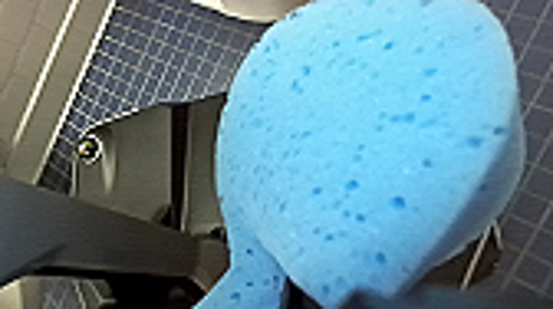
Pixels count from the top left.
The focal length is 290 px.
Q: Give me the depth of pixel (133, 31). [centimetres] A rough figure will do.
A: I'd say 86 cm.
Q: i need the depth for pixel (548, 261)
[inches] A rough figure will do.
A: 20 in or so.
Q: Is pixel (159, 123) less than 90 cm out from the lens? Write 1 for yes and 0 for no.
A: 1
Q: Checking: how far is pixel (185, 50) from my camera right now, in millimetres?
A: 795 mm, roughly.
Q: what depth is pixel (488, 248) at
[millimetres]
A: The camera is 326 mm from pixel (488, 248).
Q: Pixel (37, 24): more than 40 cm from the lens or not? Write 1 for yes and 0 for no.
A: 1
